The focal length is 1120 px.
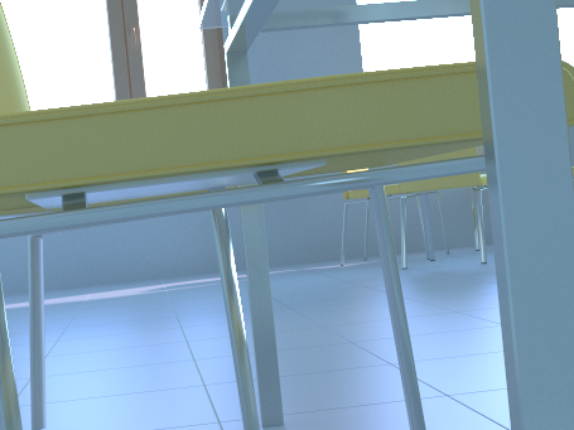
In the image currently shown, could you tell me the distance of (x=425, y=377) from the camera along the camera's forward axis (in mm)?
1911

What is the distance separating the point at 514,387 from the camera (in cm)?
46

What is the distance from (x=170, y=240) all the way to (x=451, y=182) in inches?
73.8

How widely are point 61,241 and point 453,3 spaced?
4725mm

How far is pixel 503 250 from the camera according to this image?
0.46 metres

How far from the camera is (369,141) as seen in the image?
62 centimetres

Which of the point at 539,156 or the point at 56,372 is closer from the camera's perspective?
the point at 539,156

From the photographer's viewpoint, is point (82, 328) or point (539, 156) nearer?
point (539, 156)

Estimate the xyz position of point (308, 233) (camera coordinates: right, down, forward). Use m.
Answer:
(0.12, 0.10, 6.20)

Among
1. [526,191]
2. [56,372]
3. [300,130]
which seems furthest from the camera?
[56,372]

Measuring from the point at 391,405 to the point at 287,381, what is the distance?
0.37 m

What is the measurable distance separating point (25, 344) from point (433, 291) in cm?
130

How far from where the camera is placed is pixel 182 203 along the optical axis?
607 mm

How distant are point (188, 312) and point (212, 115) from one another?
3148 millimetres

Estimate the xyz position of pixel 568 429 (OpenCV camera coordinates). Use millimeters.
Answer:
(115, 87, 459)

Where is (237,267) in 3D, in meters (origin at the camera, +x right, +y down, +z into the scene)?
(-0.27, 0.29, 6.15)

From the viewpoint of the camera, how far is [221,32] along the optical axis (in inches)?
245

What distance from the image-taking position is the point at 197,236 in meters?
6.12

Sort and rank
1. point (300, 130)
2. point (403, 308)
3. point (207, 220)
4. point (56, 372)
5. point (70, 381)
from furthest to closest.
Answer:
1. point (207, 220)
2. point (56, 372)
3. point (70, 381)
4. point (403, 308)
5. point (300, 130)

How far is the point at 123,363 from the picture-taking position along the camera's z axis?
8.19 feet

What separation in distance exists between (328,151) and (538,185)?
0.59ft

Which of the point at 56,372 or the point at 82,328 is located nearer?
the point at 56,372

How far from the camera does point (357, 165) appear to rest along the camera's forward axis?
2.93 feet
